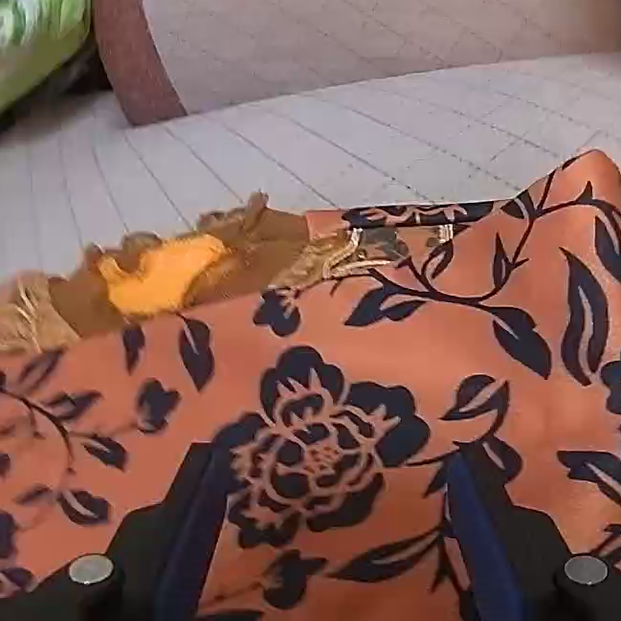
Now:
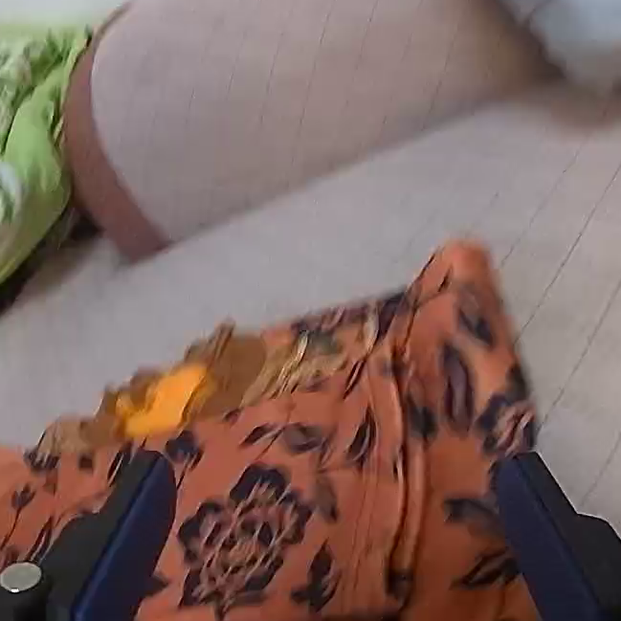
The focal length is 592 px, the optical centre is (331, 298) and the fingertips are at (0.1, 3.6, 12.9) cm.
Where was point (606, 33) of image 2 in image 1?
out of view
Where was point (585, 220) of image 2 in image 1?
out of view
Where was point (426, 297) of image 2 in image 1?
[555, 205]
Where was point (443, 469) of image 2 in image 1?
[557, 416]
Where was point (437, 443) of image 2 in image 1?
[550, 384]
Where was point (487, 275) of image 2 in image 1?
out of view
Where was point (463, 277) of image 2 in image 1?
[603, 196]
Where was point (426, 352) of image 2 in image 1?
[546, 272]
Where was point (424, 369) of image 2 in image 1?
[540, 292]
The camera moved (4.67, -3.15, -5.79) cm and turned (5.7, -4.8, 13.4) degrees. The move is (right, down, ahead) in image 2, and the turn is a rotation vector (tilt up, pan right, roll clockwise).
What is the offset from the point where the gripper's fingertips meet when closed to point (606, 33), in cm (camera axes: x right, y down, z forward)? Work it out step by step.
In image 1: out of view, so can't triangulate
Depth ≈ 26.8 cm
Right of the camera ≈ 14.7 cm
Down from the camera ≈ -14.2 cm
Offset = (right, down, depth) − fingertips = (14.7, -14.2, 26.8) − (0.1, 3.6, 12.9) = (14.6, -17.8, 13.9) cm
Between the fingers? no
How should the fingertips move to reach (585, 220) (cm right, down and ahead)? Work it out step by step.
In image 1: out of view, so can't triangulate
Depth ≈ 29.4 cm
Right of the camera ≈ 13.6 cm
Down from the camera ≈ -4.2 cm
Offset = (right, down, depth) − fingertips = (13.6, -4.2, 29.4) − (0.1, 3.6, 12.9) = (13.5, -7.8, 16.5) cm
Between the fingers? no
